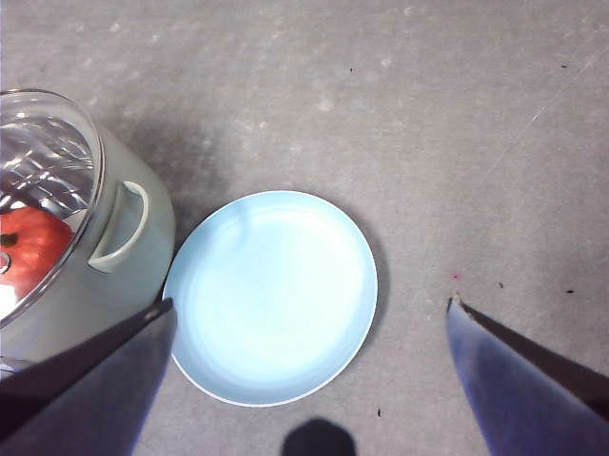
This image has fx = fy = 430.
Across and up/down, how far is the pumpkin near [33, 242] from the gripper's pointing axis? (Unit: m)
The alignment correction needed for the pumpkin near [33, 242] in the gripper's frame is 0.231 meters left and 0.070 meters down.
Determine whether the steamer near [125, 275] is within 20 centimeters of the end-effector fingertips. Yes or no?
no
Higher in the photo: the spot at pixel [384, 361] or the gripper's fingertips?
The gripper's fingertips are higher in the photo.
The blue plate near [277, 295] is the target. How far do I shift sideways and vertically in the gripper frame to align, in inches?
The in-plane displacement from the gripper axis to the blue plate near [277, 295] amounts to 1.3 inches left and 5.3 inches down.
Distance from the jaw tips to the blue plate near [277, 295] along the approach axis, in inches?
Moving straight along its axis, the tool tip reaches the level of the blue plate near [277, 295] after 9.4 inches.
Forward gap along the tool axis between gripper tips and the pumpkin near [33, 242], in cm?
The fingertips would draw even with the pumpkin near [33, 242] after a forward move of 21.5 centimeters.
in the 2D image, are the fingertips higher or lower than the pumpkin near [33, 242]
The fingertips are lower in the 2D image.
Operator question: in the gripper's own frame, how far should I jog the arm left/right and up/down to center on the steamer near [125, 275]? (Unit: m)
Aligning the claw with the steamer near [125, 275] in the gripper's frame takes 0.153 meters left and 0.093 meters down.
